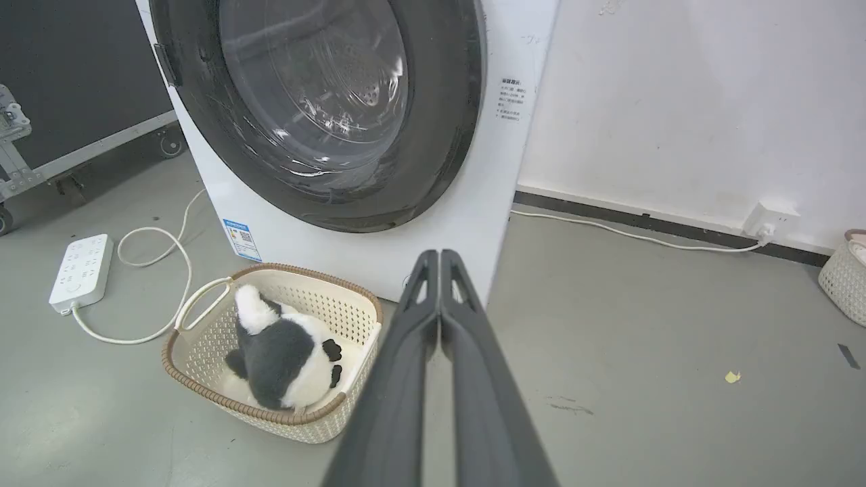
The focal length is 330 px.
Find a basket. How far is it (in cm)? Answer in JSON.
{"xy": [329, 298], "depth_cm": 61.6}
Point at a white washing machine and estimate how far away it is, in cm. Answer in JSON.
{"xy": [353, 102], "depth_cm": 50.4}
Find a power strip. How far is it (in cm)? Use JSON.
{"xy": [82, 274], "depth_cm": 74.0}
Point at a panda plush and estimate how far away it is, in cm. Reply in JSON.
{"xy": [284, 357], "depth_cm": 50.8}
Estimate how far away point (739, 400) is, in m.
0.600
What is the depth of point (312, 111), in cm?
53.8
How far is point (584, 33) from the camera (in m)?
0.756
